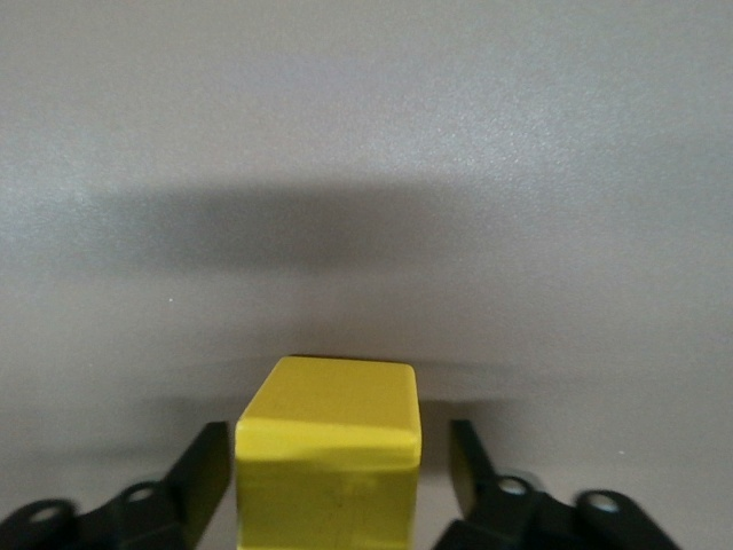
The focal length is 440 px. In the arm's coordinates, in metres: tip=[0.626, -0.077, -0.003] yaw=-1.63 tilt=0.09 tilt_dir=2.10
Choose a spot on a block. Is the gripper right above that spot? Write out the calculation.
Block: at (331, 458)
Going straight down, the gripper lands at: (340, 438)
Offset right in the image ~ 0.002 m
Offset up in the image ~ 0.014 m (as if seen from straight overhead; perspective puts the point's pixel below the landing spot)
Image right, in the arm's axes = (cos(yaw), sin(yaw)) = (cos(-1.63), sin(-1.63)) = (-0.059, -0.998)
Image up, in the arm's axes = (-sin(yaw), cos(yaw)) = (0.998, -0.059)
Move = offset right * image right + offset up * image up = 0.002 * (-0.059, -0.998) + 0.014 * (0.998, -0.059) = (0.014, -0.003) m
New position = tip + move = (0.626, -0.077) + (0.014, -0.003) = (0.640, -0.080) m
Length of the move = sqrt(0.014**2 + (-0.003)**2) = 0.014 m
Lined up (within 0.02 m)? 0.014 < 0.02, so yes
